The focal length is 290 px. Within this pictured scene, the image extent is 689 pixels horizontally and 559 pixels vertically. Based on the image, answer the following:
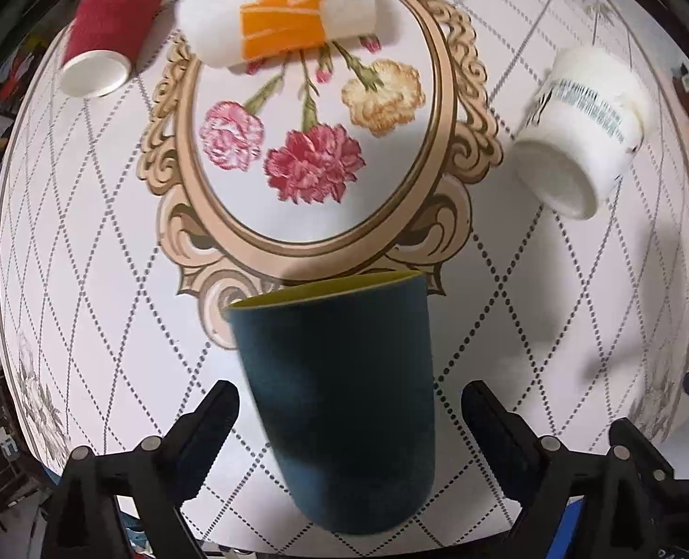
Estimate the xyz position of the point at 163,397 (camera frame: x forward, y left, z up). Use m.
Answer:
(0.136, 0.108, -0.068)

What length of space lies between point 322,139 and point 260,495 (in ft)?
0.669

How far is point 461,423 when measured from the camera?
131mm

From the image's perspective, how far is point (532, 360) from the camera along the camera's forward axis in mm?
128

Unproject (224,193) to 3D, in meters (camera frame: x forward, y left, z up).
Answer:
(0.129, 0.059, 0.043)

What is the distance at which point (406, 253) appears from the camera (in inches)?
5.03

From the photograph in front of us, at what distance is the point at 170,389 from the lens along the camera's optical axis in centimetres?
13.5

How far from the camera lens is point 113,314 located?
0.442ft

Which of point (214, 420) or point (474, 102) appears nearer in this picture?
point (214, 420)

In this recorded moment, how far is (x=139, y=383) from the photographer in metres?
0.136

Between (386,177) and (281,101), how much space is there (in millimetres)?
69

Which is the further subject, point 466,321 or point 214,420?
point 466,321

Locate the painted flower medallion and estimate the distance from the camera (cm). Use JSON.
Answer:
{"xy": [308, 136], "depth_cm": 12.7}

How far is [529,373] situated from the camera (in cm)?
12.8

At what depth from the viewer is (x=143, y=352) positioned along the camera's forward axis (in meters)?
0.135

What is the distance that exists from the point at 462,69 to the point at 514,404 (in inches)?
7.53

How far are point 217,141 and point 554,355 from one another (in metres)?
0.217

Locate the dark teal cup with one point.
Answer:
[342,404]
